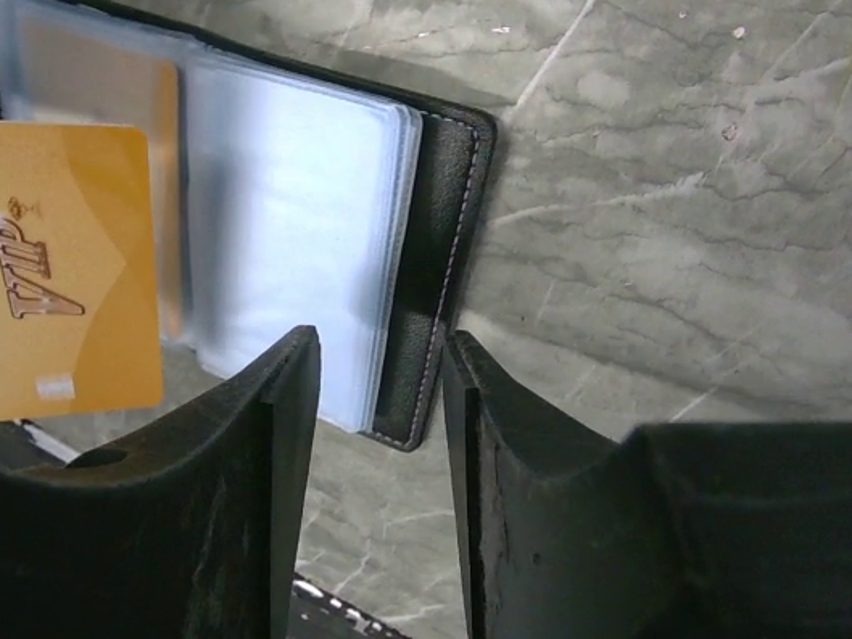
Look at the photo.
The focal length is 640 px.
### Seen from the camera, to align the gripper with the gold card at (x=26, y=221), should I move the gold card at (x=26, y=221) left or right?
right

### Suppose the gold card at (x=26, y=221) were carried across to the other side of the gripper. Would the gripper then be to the right of it, as the camera sees it?
no

